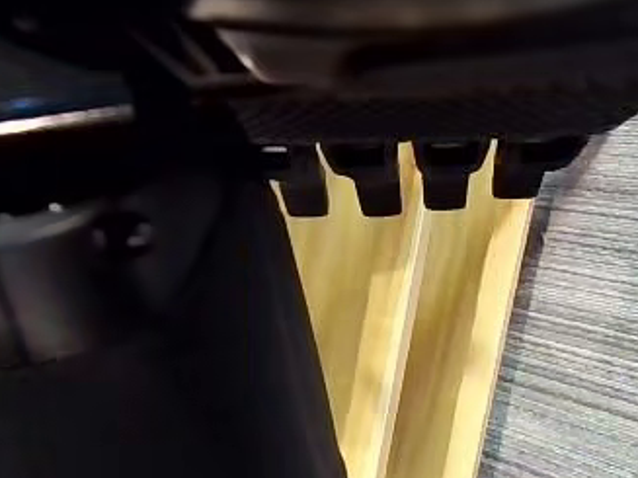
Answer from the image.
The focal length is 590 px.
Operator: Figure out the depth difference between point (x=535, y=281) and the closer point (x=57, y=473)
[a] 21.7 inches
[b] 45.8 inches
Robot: [a]
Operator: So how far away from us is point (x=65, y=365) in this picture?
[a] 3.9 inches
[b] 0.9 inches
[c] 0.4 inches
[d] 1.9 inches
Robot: [d]
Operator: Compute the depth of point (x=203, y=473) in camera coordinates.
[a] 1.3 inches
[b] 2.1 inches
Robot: [b]
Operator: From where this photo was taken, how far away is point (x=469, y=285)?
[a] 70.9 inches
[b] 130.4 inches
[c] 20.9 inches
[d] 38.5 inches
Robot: [c]
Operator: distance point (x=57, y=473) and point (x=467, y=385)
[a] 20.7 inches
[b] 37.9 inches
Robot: [a]
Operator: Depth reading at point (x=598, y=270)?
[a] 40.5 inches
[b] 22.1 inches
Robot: [b]
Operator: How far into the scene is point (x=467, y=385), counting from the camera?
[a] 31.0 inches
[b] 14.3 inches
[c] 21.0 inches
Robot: [c]
